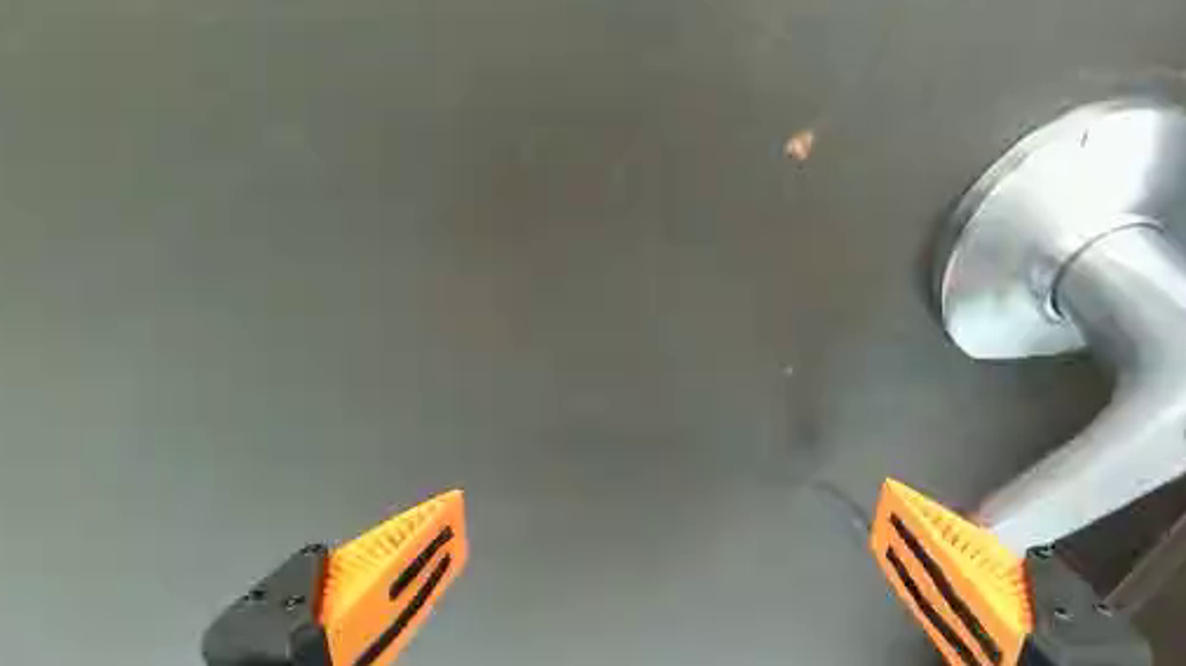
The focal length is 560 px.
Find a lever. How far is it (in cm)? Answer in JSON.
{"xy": [1170, 362], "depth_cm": 12.5}
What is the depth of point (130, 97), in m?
0.133
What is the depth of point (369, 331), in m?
0.177
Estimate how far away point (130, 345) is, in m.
0.175
